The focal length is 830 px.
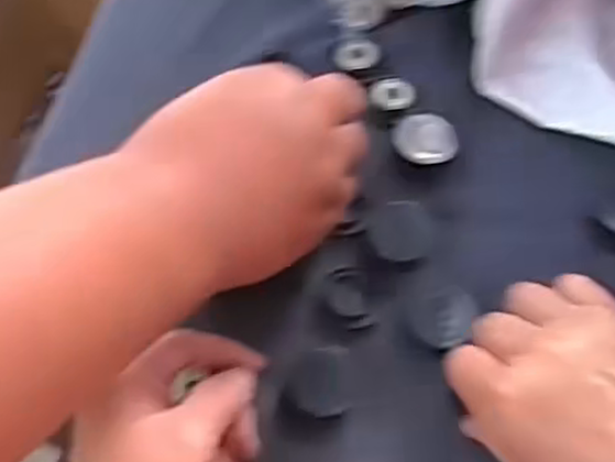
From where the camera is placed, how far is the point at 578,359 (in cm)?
32.6

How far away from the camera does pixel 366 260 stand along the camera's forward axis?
0.435m

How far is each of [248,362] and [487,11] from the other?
24.3 cm

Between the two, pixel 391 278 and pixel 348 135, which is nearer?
pixel 348 135

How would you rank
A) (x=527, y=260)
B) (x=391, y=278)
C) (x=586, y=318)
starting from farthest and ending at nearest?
(x=527, y=260) → (x=391, y=278) → (x=586, y=318)

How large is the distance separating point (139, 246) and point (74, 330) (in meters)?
0.038

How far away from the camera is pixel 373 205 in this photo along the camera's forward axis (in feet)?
1.472

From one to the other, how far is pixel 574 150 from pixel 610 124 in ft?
0.076

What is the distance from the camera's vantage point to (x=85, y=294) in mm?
292

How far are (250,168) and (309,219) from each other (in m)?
0.042

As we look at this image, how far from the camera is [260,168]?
0.351 meters

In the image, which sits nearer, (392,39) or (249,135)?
(249,135)

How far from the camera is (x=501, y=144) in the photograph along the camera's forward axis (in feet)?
1.613

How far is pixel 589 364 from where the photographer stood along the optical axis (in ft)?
1.067

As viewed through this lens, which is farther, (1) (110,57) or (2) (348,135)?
(1) (110,57)

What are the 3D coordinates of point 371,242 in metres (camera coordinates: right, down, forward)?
(0.033, 0.006, 0.437)

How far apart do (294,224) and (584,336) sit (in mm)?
129

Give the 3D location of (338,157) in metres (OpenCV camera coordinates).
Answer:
(0.014, -0.034, 0.382)

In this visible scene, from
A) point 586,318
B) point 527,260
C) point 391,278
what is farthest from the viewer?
point 527,260

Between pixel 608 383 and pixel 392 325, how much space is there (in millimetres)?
126

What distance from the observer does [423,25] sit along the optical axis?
20.30 inches

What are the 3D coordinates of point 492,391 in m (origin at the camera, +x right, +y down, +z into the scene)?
(0.072, 0.062, 0.328)

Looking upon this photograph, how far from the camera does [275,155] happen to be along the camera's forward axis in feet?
1.175
